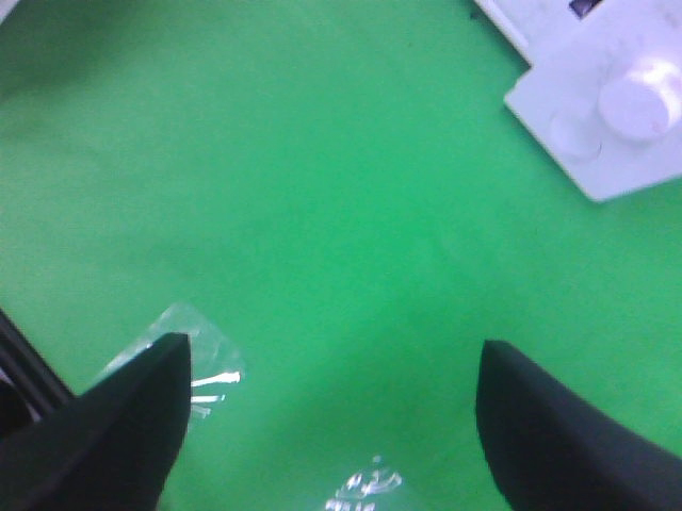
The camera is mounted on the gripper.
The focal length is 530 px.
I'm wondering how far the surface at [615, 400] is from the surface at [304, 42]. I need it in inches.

11.9 in.

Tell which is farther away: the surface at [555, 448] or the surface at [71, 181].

The surface at [71, 181].

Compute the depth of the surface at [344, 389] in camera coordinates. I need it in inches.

12.5 in.

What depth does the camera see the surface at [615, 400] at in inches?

13.4 in.

